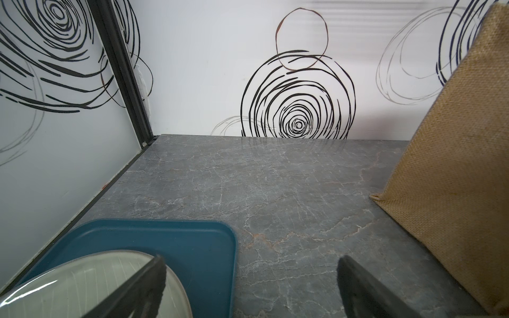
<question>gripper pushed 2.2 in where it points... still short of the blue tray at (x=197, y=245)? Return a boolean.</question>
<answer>True</answer>
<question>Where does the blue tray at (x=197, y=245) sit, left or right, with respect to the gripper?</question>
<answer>For the blue tray at (x=197, y=245), it's left.</answer>
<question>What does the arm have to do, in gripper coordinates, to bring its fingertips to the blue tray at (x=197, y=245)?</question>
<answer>It's 2.8 in left, 4.2 in down and 3.7 in forward.</answer>
